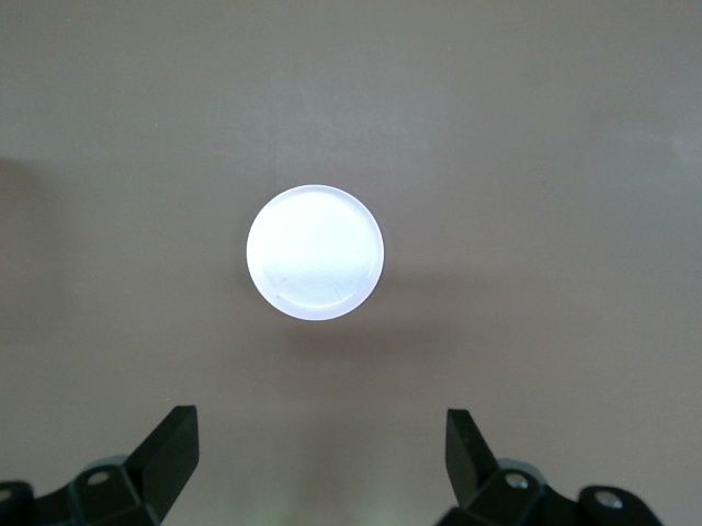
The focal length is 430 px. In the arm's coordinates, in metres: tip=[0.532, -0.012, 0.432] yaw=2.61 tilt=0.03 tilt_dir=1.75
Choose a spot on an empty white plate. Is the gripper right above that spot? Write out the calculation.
Empty white plate: at (316, 252)
Spot straight below the gripper: (336, 264)
Gap right in the picture ≈ -0.028 m
Gap up in the picture ≈ 0.017 m
Picture right, in the arm's axes = (cos(yaw), sin(yaw)) = (cos(2.61), sin(2.61)) = (-0.862, 0.507)
Picture up, in the arm's axes = (-sin(yaw), cos(yaw)) = (-0.507, -0.862)
Move = gap right · picture right + gap up · picture up = -0.028 · (-0.862, 0.507) + 0.017 · (-0.507, -0.862) = (0.016, -0.029) m
New position = tip + move = (0.532, -0.012) + (0.016, -0.029) = (0.548, -0.041) m
Length of the move = √(0.016² + (-0.029)²) = 0.033 m
Lined up (within 0.02 m)? 0.033 ≥ 0.02, so no
